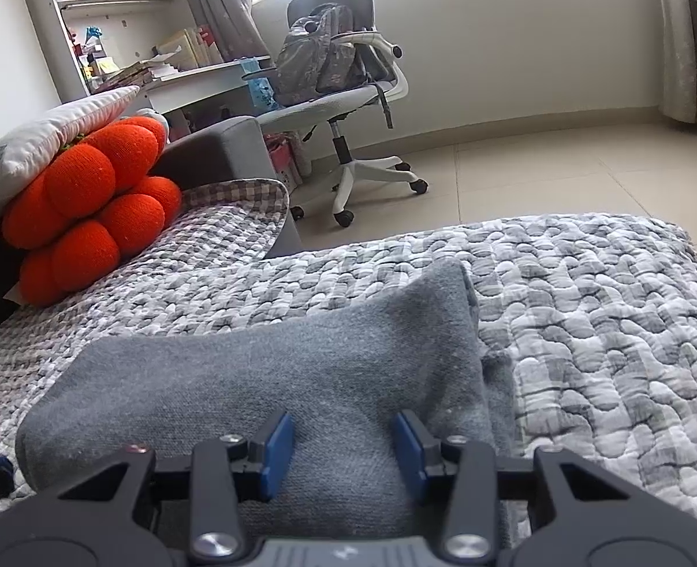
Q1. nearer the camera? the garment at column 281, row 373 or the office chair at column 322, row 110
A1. garment

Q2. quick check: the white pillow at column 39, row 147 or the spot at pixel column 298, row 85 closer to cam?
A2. white pillow at column 39, row 147

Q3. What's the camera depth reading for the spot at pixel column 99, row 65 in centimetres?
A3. 126

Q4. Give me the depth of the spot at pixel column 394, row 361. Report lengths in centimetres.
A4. 17

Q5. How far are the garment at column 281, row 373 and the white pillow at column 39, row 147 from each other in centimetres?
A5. 68

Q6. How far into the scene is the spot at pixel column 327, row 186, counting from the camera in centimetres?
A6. 202

